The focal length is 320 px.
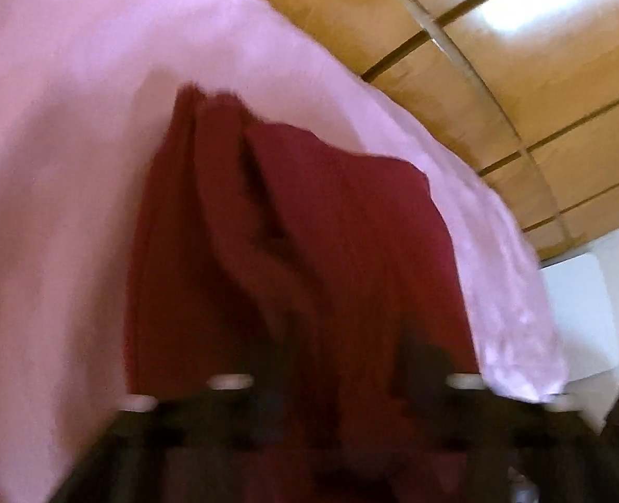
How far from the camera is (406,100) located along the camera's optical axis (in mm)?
522

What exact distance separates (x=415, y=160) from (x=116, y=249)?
0.39 metres

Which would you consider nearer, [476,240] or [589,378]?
[476,240]

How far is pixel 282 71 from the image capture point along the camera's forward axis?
11.68 inches

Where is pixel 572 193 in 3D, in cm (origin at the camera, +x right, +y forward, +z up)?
(72.5, 66.2, 15.8)

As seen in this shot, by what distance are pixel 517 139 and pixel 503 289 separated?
1.072ft

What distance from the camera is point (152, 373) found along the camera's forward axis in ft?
0.41

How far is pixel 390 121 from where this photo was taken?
16.46 inches

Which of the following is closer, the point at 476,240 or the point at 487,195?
the point at 476,240

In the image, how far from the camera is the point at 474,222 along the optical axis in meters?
0.49

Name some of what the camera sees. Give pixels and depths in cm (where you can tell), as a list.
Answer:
- pink bedspread (38, 102)
- headboard (558, 25): 30.6 cm
- dark red garment (350, 234)

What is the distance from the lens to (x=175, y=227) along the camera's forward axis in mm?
154

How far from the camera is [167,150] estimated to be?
0.561 feet

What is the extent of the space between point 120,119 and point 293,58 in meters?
0.23

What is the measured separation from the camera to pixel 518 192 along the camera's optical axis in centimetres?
70.3

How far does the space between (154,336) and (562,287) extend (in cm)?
128.0

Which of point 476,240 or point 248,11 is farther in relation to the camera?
point 476,240

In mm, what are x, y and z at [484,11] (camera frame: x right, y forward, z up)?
(255, 335, 371)
